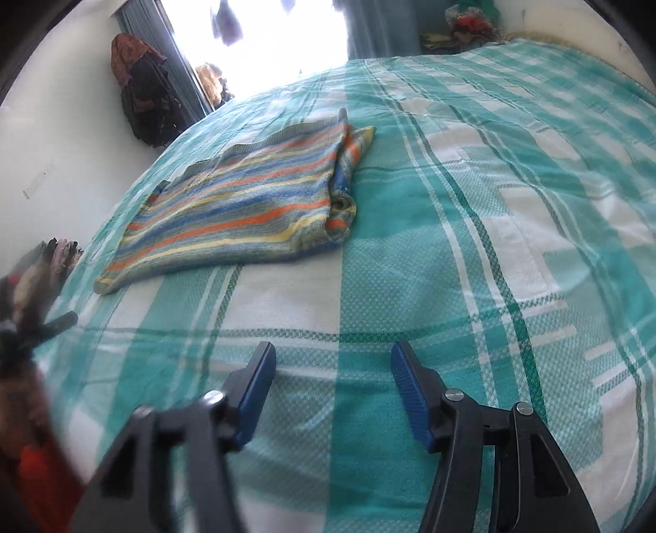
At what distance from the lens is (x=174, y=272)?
19.5 cm

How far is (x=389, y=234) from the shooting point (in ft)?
0.525

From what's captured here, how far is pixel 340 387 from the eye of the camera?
105 mm

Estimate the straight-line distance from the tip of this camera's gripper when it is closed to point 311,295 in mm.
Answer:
34

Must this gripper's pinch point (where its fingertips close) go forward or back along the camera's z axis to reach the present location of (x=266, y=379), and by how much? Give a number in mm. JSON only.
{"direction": "back", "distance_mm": 33}

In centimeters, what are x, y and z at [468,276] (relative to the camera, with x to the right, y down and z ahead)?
(7.5, -0.3, 12.3)

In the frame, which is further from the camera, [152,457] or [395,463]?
[395,463]

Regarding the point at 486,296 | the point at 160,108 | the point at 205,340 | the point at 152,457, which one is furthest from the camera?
the point at 160,108

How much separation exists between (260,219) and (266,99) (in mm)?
829

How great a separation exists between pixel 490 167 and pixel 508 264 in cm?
13.1

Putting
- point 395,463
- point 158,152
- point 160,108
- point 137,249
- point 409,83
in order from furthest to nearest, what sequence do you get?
point 158,152, point 160,108, point 409,83, point 137,249, point 395,463

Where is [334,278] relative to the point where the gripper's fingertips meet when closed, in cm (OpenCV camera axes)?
(0.1, -3.9, 1.7)

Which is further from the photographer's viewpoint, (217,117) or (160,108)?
(160,108)

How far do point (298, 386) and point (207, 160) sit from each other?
41.9 cm

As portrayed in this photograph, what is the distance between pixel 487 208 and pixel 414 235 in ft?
0.217

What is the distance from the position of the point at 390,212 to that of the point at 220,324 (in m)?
0.138

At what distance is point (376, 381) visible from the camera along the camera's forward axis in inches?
4.08

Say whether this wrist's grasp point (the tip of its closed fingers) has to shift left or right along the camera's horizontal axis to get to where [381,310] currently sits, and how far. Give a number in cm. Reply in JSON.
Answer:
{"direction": "right", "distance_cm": 2.4}

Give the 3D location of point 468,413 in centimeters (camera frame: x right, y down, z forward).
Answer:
(4.2, 4.0, 6.2)

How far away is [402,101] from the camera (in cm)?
35.4

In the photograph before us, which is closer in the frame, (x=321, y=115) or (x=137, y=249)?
(x=137, y=249)

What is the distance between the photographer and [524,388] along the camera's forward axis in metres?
0.078

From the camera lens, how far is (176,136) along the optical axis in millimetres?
1674

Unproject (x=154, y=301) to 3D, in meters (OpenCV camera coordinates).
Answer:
(-0.151, 0.017, 0.177)

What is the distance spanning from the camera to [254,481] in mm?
82

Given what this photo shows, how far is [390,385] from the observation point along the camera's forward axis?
10.1 cm

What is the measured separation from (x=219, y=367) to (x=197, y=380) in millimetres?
19
